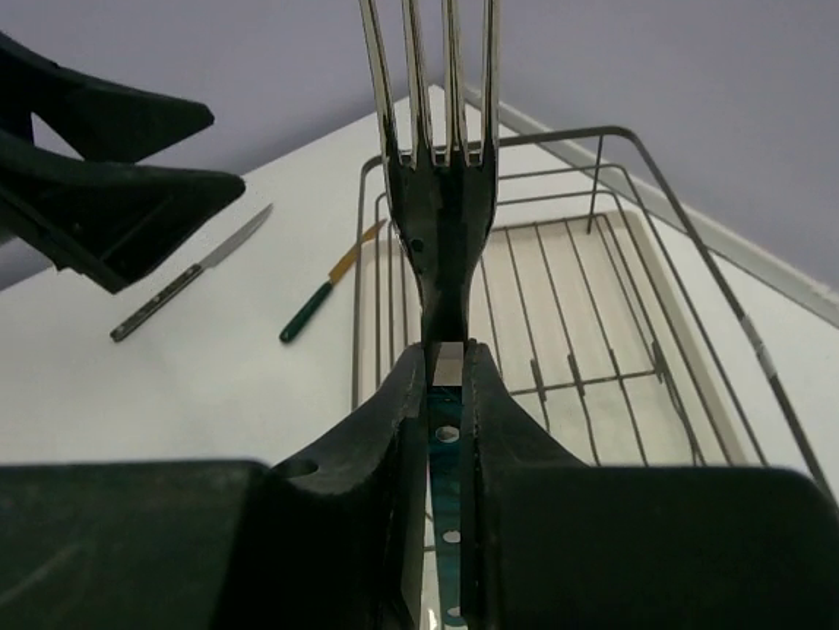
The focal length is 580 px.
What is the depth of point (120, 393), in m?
0.542
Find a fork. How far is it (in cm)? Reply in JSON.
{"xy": [440, 190], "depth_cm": 12.2}
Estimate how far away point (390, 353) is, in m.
0.522
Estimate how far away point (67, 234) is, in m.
0.266
